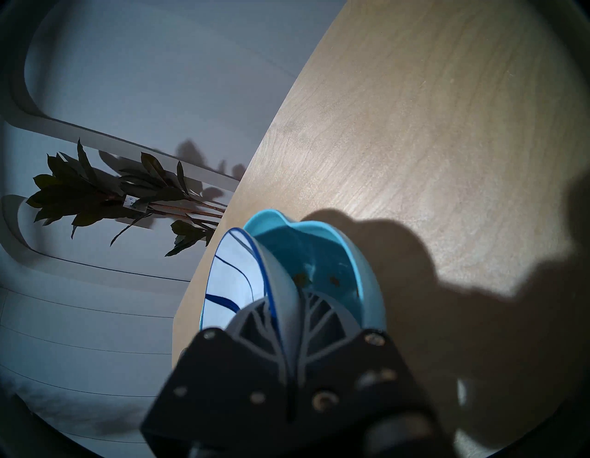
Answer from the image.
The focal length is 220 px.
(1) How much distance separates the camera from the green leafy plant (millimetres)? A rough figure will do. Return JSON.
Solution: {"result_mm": 950}
